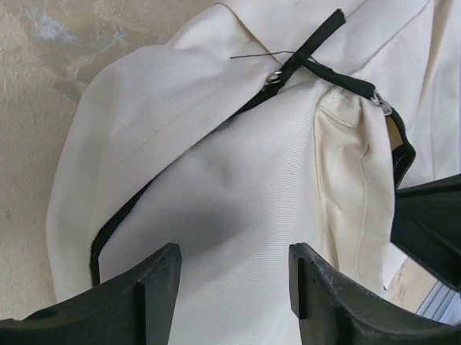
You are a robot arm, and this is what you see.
Which way should the end effector shift to line up with the bag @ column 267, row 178, left or right? Format: JSON
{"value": "right"}
How much reach is still needed along the approach axis to get level with the bag? Report lengths in centimeters. Format: JSON
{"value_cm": 3.8}
